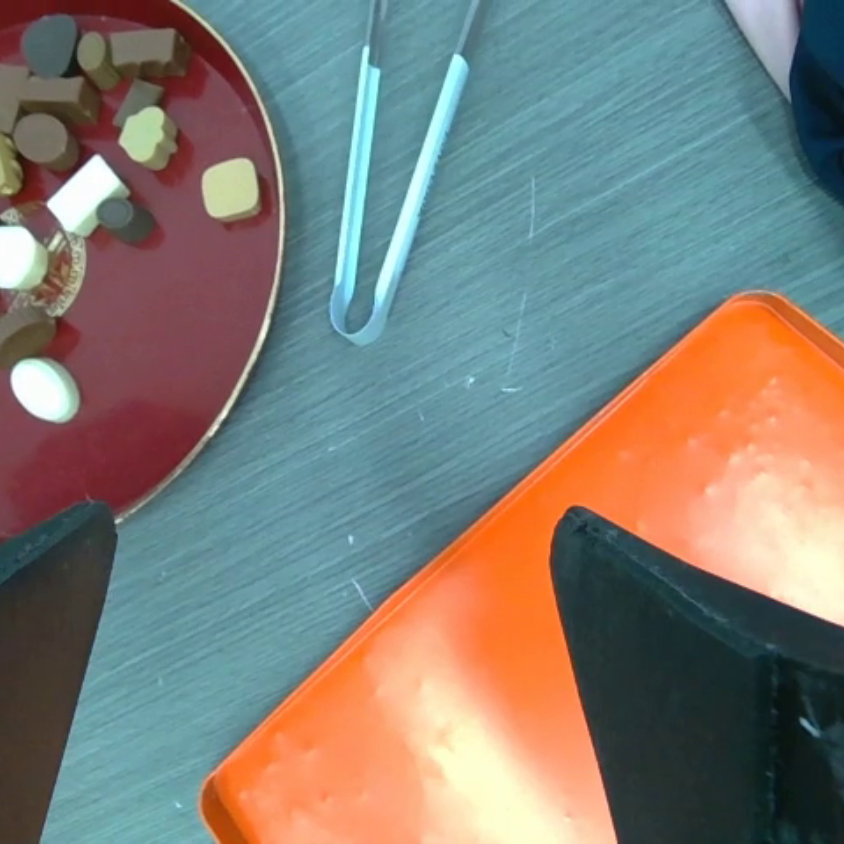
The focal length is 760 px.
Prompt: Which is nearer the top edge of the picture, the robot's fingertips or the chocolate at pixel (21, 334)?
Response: The chocolate at pixel (21, 334) is closer to the top edge than the robot's fingertips.

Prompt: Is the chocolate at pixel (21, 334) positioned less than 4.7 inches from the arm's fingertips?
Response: No.

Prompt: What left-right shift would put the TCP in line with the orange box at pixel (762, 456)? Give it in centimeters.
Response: Close to 16.9 centimeters to the right.

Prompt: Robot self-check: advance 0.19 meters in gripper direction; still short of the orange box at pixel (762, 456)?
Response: No.

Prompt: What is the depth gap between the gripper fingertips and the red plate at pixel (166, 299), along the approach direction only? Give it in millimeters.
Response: About 206 millimeters.

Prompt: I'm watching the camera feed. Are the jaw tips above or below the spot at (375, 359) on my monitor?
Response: In the photo, the jaw tips are below the spot at (375, 359).

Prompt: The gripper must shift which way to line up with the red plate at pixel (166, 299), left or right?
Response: Hmm, left.

